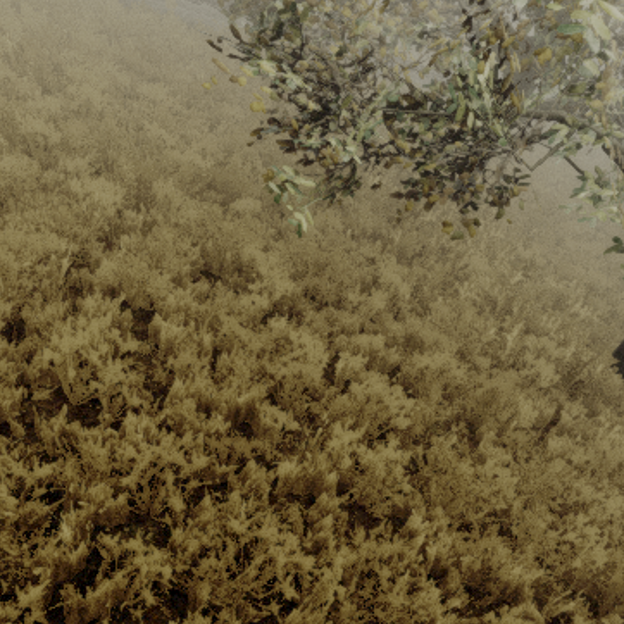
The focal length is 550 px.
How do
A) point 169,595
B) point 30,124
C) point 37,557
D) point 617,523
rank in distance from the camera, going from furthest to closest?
point 30,124, point 617,523, point 169,595, point 37,557

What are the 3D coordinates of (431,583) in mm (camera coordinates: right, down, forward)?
(987, 2236, 4245)

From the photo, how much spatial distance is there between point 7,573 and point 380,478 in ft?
8.78

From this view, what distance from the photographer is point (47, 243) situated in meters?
5.93

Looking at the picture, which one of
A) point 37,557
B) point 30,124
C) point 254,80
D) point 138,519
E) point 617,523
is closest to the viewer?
point 37,557

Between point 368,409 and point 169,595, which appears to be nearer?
point 169,595

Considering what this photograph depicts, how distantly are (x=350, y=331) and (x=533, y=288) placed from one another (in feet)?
13.0

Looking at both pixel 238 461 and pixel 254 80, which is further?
pixel 254 80

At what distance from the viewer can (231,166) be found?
9.07 meters

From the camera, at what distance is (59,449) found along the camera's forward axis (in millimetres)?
4233

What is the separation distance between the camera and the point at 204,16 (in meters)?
20.4

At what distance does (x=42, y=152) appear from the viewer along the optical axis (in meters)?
8.11

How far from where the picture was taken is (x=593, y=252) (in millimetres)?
12939

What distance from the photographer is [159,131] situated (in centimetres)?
926

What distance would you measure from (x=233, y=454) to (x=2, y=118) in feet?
21.8

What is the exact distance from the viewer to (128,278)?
235 inches

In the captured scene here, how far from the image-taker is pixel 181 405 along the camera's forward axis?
15.1 feet

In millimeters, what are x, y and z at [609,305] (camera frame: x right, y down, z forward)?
(5537, -82, 9835)

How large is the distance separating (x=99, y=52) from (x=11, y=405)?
10847mm

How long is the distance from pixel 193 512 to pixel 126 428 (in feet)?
2.80

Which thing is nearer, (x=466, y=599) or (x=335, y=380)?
(x=466, y=599)

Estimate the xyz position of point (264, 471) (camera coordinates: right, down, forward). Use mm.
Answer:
(-366, 1296, 4358)

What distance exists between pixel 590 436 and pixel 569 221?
10.1 metres
